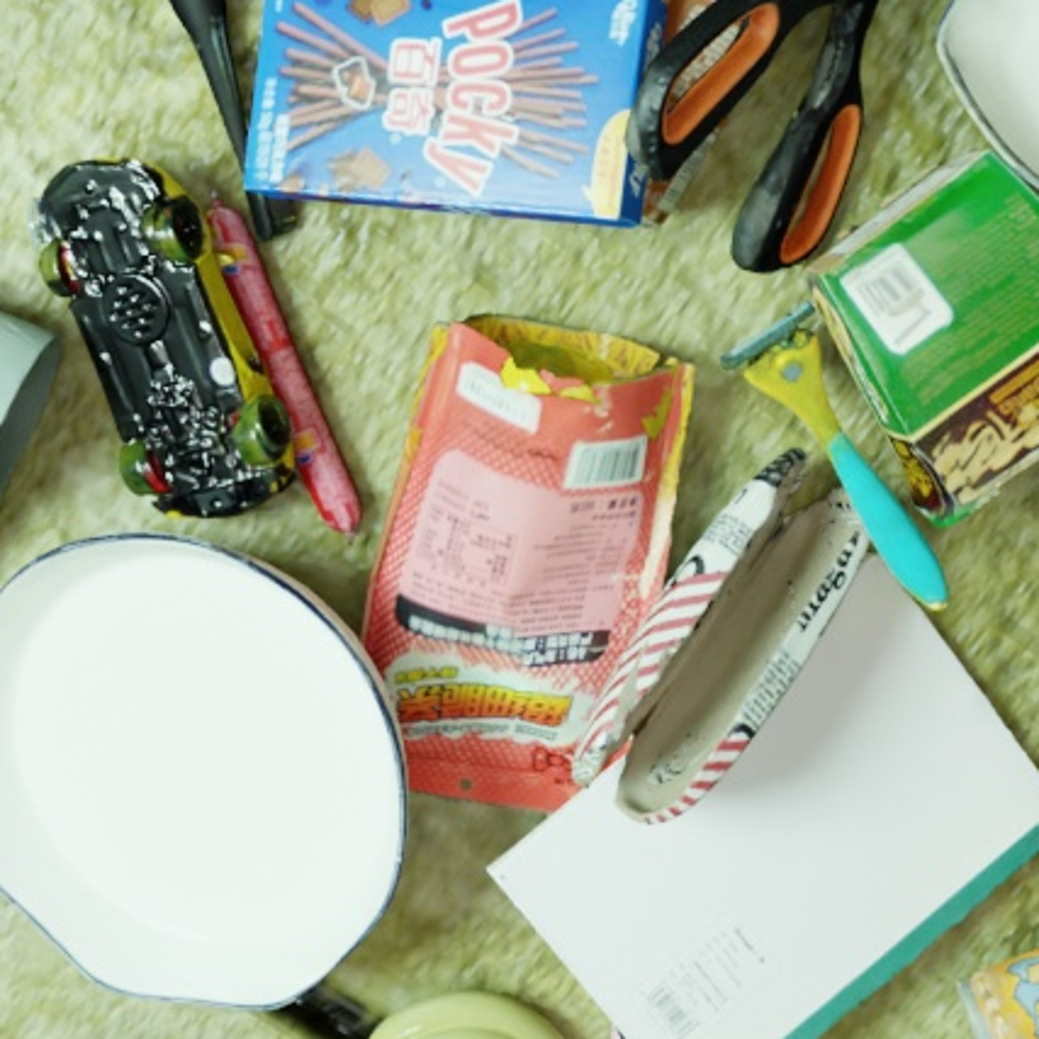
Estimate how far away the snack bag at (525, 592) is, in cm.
90.9
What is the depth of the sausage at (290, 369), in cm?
90.8
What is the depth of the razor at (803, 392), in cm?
86.5
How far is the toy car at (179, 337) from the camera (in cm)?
88.8
